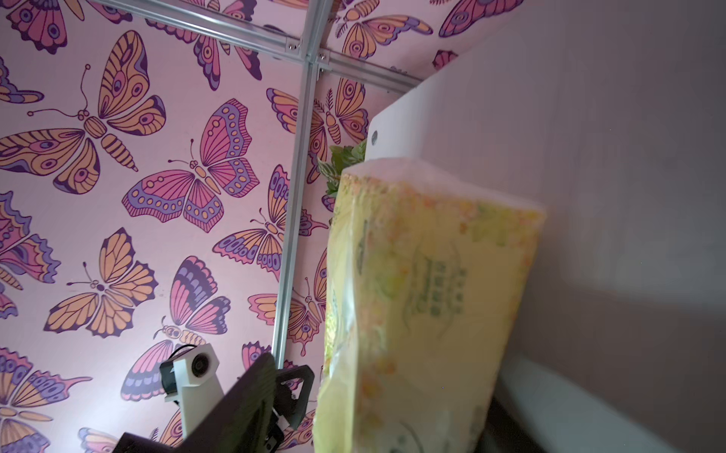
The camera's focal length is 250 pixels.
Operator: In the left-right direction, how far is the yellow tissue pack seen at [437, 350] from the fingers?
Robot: Right: 1.7 centimeters.
